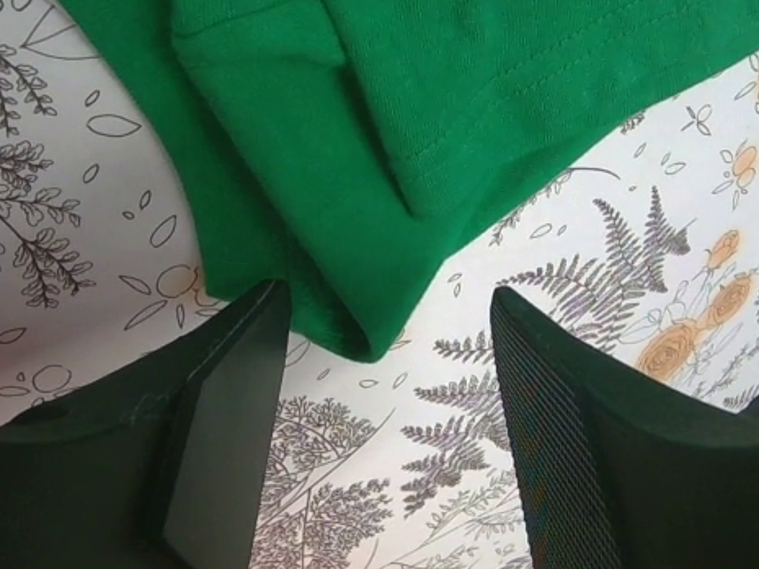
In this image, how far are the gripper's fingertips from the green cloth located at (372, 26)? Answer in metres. about 0.061 metres
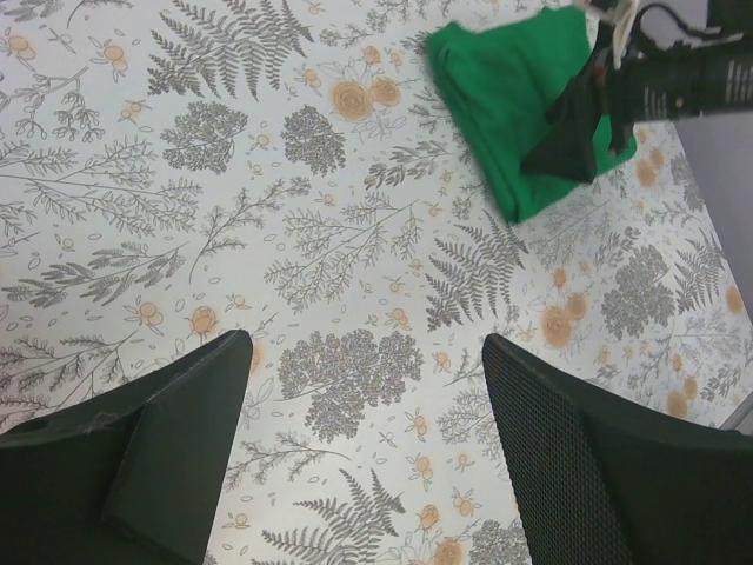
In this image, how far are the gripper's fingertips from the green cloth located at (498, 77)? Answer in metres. about 0.436 metres
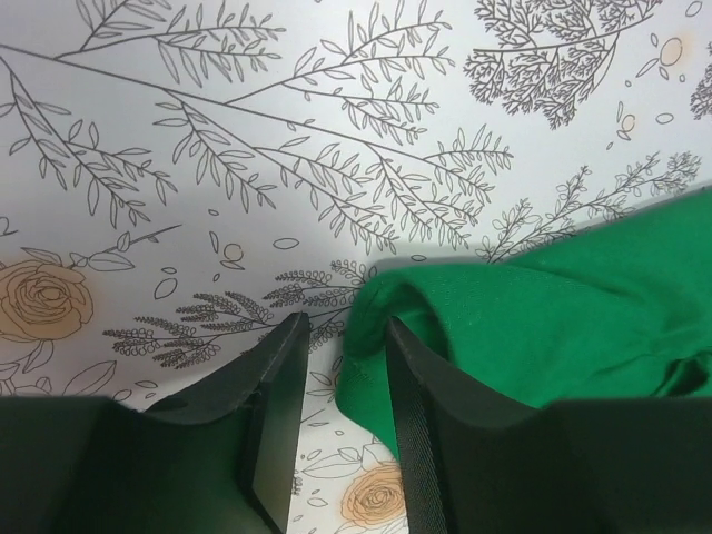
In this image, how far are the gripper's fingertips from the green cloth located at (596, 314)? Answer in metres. about 0.102 metres
